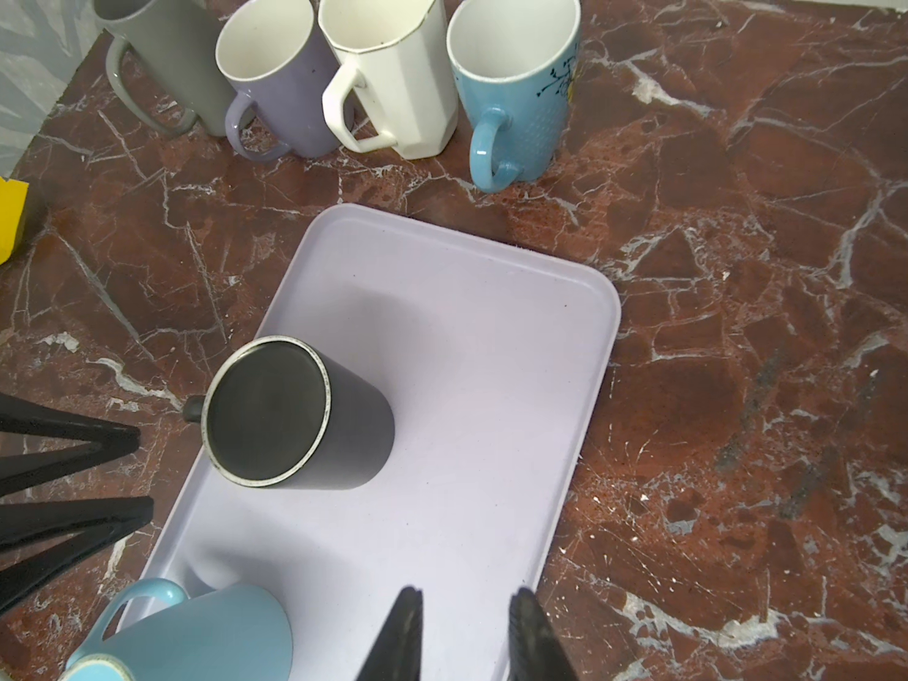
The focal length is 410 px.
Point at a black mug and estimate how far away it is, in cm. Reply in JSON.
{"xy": [273, 447], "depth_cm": 22.7}
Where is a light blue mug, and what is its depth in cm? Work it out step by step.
Position in the image: (514, 41)
Endpoints: (459, 96), (570, 96)
Size in pixels = 570 − 459 = 111 px
Physical size ≈ 7.1 cm
Depth = focal length × physical size ÷ size in pixels = 410 × 7.1 ÷ 111 = 26.2 cm
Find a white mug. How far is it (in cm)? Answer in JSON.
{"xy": [379, 59], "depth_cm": 26.8}
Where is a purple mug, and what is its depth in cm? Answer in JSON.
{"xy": [273, 47], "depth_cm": 35.8}
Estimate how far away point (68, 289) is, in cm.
42.4
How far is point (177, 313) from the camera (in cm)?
38.7
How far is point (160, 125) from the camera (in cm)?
38.0
